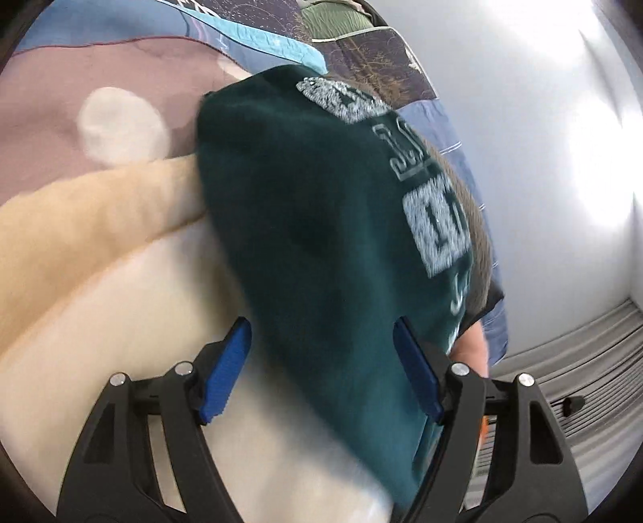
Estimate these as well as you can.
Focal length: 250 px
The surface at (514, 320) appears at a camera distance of 1.258 m.
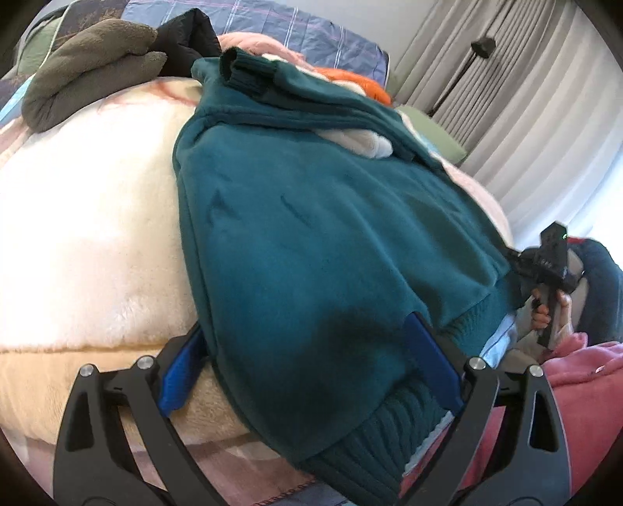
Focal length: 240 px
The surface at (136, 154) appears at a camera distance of 0.161 m.
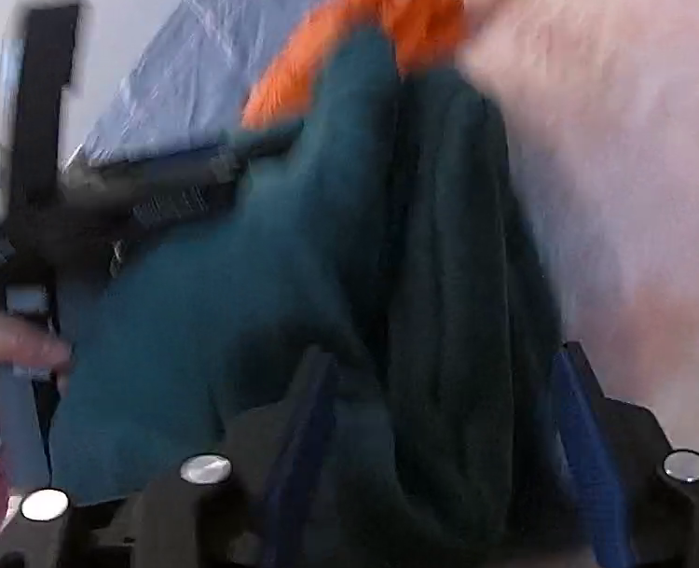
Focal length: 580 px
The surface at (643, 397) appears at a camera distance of 0.150 m.
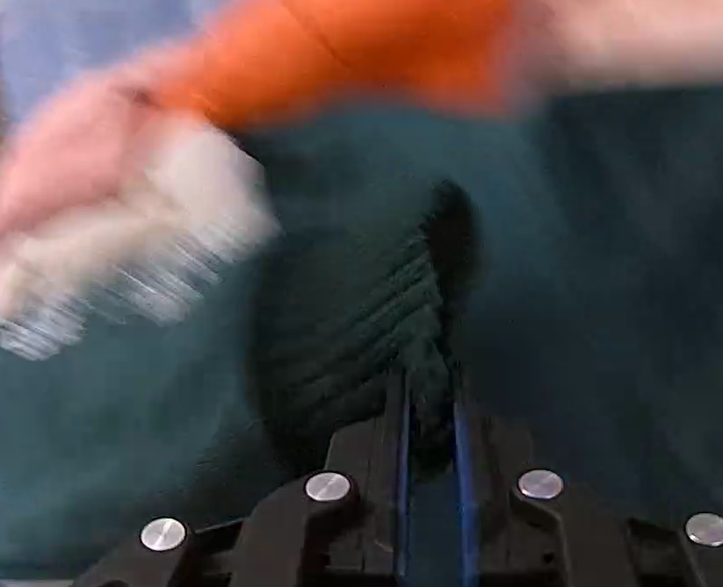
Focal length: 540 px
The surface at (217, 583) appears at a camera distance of 0.069 m.
